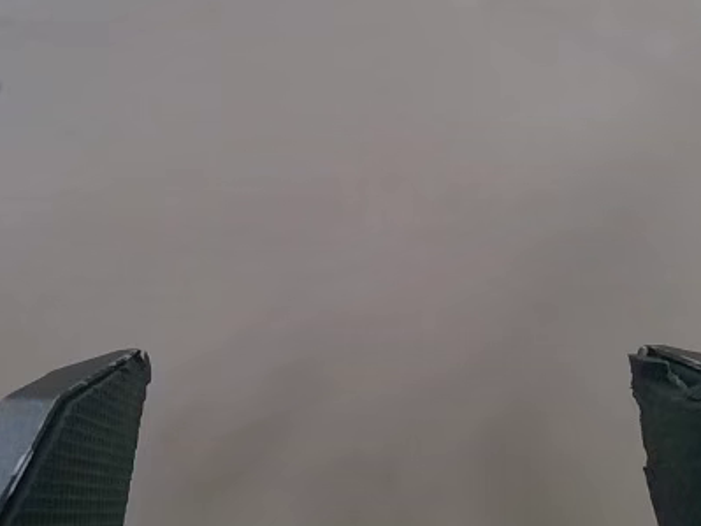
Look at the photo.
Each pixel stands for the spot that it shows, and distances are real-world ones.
How far do you reckon the spot at pixel (25, 437) is from the spot at pixel (113, 511)? A rough figure will do.
Answer:
around 1in
Which has the larger distance to the camera, the spot at pixel (673, 479) or the spot at pixel (25, 437)?
Answer:
the spot at pixel (673, 479)
Tell me the distance between the camera and the spot at pixel (34, 409). A rough figure will do.
Answer:
around 3in
